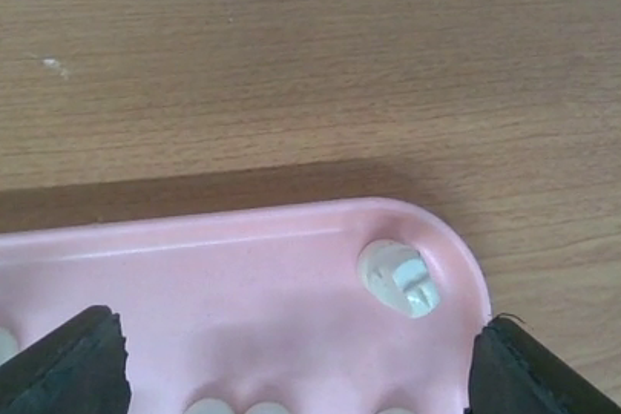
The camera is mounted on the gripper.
TCP to the pink tray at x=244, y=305 along tool axis: 65 millimeters.
the pink tray L/R of the fingertips: Left.
